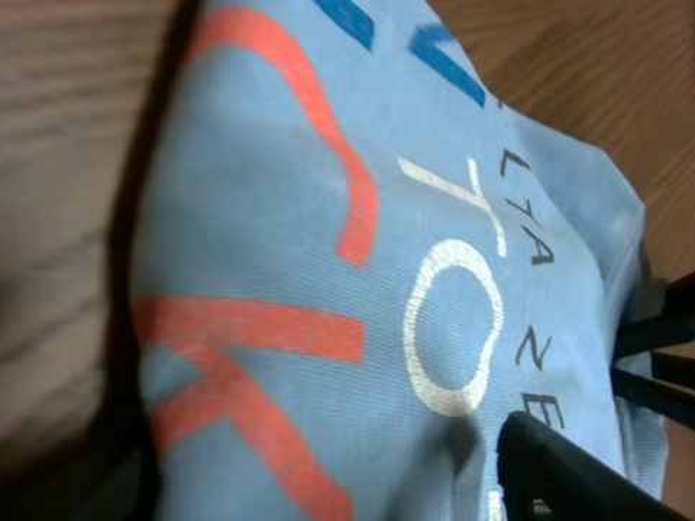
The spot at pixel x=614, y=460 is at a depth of 7 in.
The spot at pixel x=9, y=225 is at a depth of 3 in.
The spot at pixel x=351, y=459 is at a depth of 3 in.
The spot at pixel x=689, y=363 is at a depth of 8 in.
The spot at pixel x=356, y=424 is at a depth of 4 in.
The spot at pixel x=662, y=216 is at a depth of 13 in.
